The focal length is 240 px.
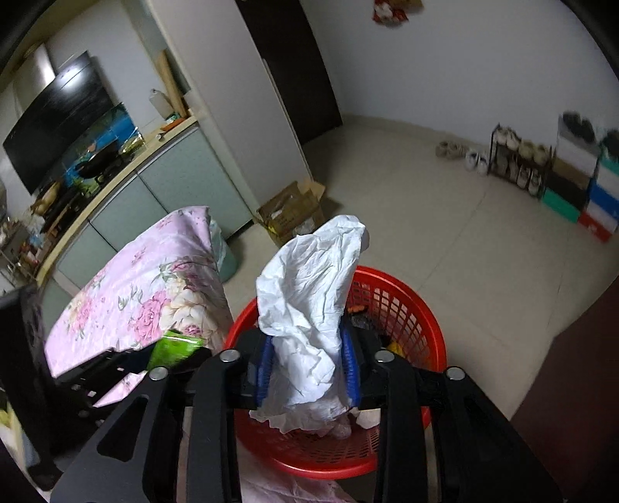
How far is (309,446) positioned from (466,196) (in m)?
1.35

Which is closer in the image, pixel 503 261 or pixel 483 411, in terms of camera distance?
pixel 483 411

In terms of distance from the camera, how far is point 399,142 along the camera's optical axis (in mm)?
1609

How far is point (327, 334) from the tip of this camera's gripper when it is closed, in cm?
3.1

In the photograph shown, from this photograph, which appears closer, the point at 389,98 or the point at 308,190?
the point at 308,190

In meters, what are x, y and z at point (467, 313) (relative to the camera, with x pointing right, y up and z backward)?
(0.605, -0.227, -0.733)

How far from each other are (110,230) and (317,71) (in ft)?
6.73

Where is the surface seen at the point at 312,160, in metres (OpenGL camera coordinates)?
(0.041, 0.739, -1.783)

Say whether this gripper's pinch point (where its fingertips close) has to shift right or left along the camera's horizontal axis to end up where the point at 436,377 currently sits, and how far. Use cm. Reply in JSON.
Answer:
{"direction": "right", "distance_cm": 4.6}

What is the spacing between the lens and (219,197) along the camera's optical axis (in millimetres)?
1239

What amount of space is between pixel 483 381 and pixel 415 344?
700 millimetres

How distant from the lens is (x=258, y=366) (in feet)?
0.25

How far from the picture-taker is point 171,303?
265mm

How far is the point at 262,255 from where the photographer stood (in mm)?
1274

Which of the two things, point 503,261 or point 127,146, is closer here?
point 503,261

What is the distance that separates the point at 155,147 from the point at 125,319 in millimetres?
959

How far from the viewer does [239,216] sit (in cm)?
138.0

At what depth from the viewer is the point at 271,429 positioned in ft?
0.60

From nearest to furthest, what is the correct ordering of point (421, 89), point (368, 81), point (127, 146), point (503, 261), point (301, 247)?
point (301, 247), point (503, 261), point (127, 146), point (421, 89), point (368, 81)

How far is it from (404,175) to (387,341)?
1356mm

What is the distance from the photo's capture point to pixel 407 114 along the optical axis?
5.127ft

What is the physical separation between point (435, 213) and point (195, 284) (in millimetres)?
1150

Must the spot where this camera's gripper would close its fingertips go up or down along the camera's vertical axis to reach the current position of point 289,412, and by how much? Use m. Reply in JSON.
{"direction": "down", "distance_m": 0.033}

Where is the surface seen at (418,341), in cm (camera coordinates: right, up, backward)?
(10.6, -8.4, -20.0)

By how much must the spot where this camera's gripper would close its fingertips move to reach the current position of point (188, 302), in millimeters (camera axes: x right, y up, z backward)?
(-148, -24, -136)

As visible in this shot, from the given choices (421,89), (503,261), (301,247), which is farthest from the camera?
(421,89)

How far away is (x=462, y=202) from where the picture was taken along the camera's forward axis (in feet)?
3.48
